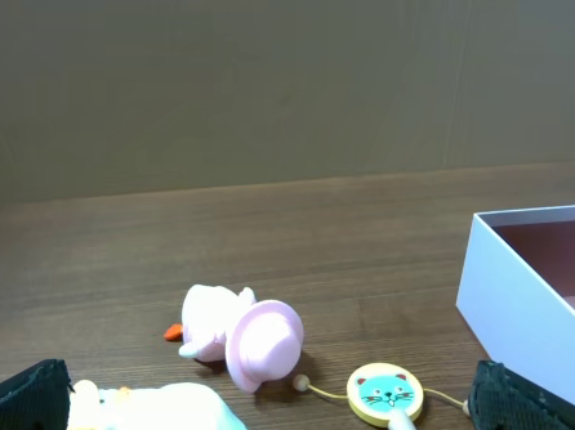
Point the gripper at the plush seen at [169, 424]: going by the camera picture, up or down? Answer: down
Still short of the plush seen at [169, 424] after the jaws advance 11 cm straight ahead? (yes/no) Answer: no
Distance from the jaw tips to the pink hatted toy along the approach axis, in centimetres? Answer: ~15.2 cm
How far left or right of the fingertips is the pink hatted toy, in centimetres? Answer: 2.1 cm to the left
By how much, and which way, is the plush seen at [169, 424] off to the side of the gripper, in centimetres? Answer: 5.1 cm to the left
